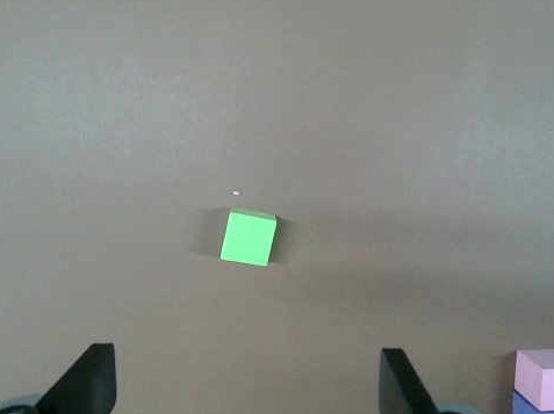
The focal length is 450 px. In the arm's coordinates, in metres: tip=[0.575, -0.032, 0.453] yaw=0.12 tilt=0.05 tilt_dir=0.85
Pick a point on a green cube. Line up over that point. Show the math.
Green cube: at (251, 230)
Where the gripper would land: (257, 233)
Offset right in the image ≈ -0.006 m
Offset up in the image ≈ 0.005 m
Image right, in the arm's axes = (cos(yaw), sin(yaw)) = (cos(0.12), sin(0.12)) = (0.993, 0.120)
Image up, in the arm's axes = (-sin(yaw), cos(yaw)) = (-0.120, 0.993)
Move = offset right * image right + offset up * image up = -0.006 * (0.993, 0.120) + 0.005 * (-0.120, 0.993) = (-0.007, 0.004) m
Goal = tip + move = (0.575, -0.032) + (-0.007, 0.004) = (0.568, -0.028) m
Length of the move = sqrt((-0.007)^2 + 0.004^2) = 0.008 m
Already lined up (within 0.02 m)? 0.008 < 0.02, so yes
